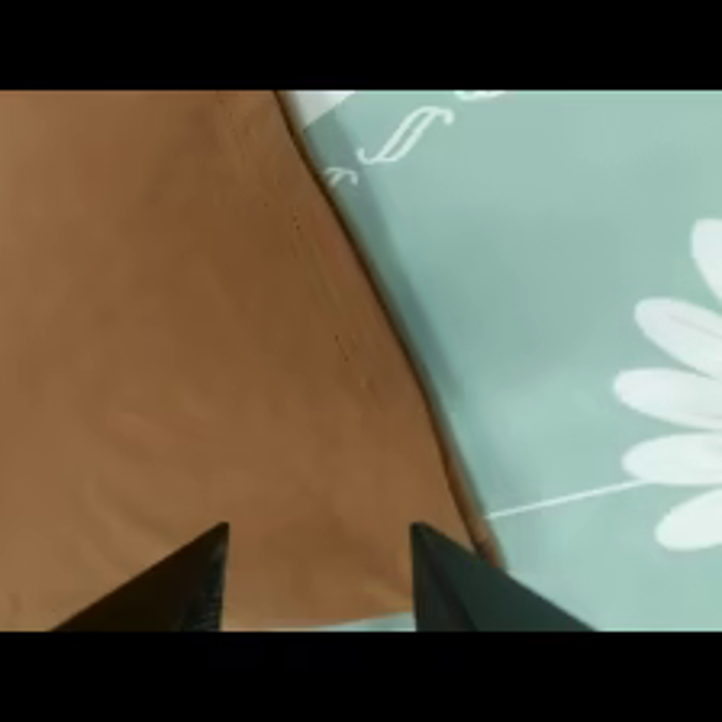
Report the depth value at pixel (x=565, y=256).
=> The camera is 20.6 centimetres from pixel (x=565, y=256).
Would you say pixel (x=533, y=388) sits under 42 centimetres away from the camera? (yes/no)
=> yes
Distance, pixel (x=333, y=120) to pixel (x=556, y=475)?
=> I get 13.1 centimetres.
